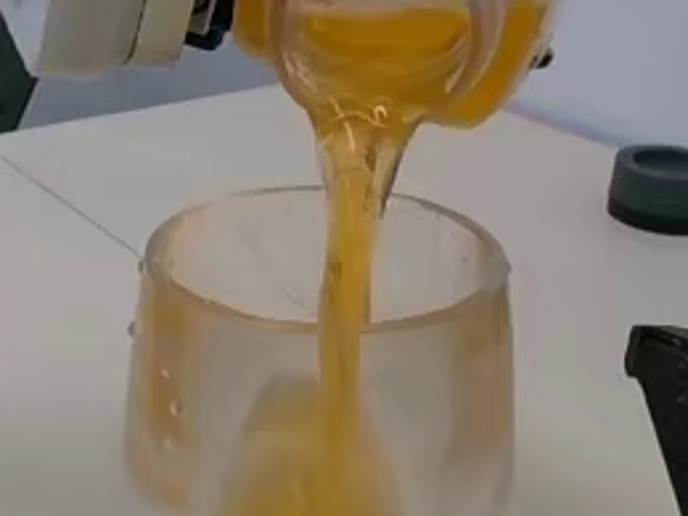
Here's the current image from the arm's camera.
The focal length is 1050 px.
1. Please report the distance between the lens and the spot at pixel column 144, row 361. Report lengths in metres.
About 0.170 metres.
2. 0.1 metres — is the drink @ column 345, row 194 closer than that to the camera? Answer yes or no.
No.
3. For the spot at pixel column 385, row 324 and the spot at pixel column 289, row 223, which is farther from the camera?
the spot at pixel column 289, row 223
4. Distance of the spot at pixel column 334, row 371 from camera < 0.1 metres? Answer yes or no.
No.
